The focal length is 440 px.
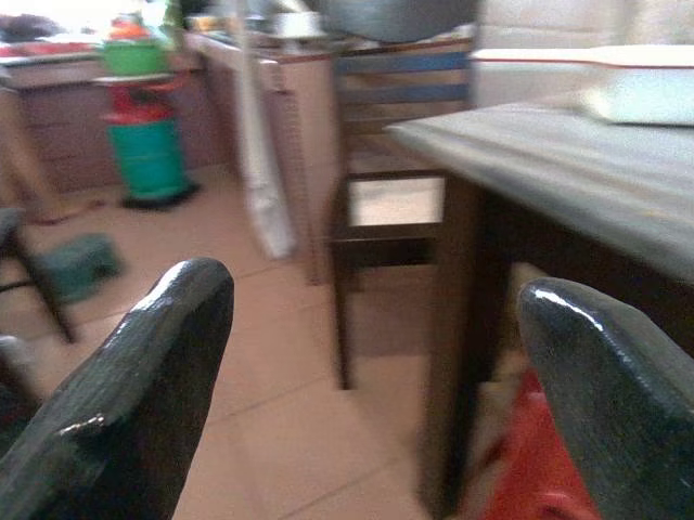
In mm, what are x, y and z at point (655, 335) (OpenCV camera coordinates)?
(48, 12, 70)

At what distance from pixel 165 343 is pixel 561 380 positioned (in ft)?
0.238

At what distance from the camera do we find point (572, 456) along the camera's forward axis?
81 mm

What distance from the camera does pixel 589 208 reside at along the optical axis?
259mm

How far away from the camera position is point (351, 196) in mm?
1015

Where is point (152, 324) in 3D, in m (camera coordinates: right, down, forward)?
(-0.032, 0.010, 0.070)

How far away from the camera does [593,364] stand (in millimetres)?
75

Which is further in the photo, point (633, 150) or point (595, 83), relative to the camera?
point (595, 83)

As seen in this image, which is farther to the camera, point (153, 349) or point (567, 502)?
point (567, 502)

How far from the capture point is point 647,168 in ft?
1.019

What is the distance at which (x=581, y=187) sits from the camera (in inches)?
11.08

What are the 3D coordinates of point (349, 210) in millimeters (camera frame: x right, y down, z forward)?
(-2, -106, 953)

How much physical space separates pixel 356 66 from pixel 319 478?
0.917 metres

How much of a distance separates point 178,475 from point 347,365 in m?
0.974

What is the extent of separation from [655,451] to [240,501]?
3.078 ft

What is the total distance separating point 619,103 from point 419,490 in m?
0.710

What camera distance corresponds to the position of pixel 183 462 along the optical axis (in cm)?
7.5

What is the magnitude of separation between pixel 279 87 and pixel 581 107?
799 mm

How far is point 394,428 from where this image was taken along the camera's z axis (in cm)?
96.9

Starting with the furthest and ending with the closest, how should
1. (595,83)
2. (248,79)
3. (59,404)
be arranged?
(248,79), (595,83), (59,404)

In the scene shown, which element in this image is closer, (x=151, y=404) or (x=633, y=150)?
(x=151, y=404)

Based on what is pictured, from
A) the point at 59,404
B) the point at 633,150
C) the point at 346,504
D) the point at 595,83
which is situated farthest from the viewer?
the point at 346,504

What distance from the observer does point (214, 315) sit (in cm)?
8.8
